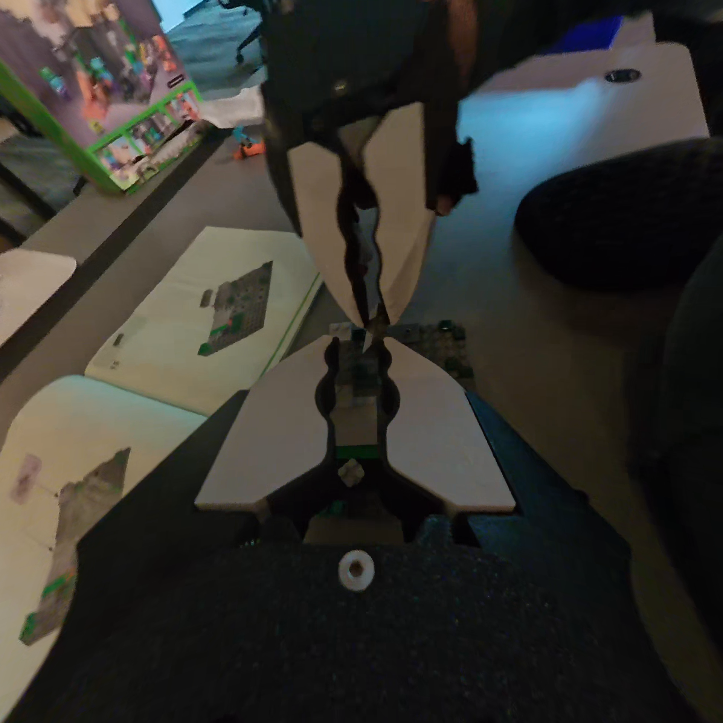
* **the grey studded baseplate at pixel 442,348 distance from viewpoint (centimeters):** 21.5
* **z offset the lego box at pixel 109,90 from the open instruction booklet at pixel 196,313 (centimeters):** 9.9
* **pixel 121,245-pixel 465,456 closer to camera:** pixel 465,456
* **closer to camera (pixel 130,28 vs pixel 620,377):** pixel 620,377
* **closer to camera (pixel 199,16 vs pixel 31,322):** pixel 31,322
* **pixel 225,494 distance from viewpoint (centimeters):** 6.4
* **estimated 3D distance, pixel 199,16 to the lego box at pixel 109,90 (centimeters):** 594.0
